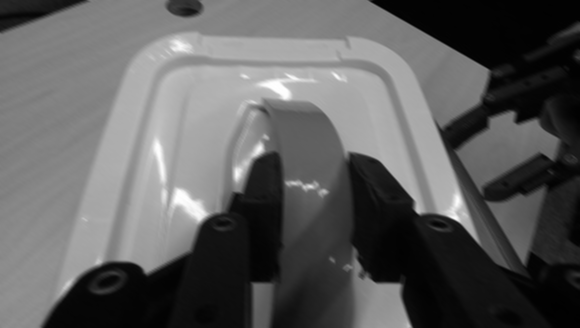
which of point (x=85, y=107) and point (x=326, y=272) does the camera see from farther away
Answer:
Point (x=85, y=107)
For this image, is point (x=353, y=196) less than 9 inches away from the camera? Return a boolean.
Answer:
True
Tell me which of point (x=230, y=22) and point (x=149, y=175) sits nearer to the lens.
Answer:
Point (x=149, y=175)
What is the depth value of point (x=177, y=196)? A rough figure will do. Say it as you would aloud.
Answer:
Five inches
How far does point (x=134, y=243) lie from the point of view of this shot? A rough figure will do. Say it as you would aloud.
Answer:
Four inches
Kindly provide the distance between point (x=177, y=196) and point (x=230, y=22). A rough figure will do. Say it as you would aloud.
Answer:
Fourteen inches
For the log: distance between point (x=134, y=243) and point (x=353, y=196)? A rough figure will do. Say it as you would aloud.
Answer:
Three inches
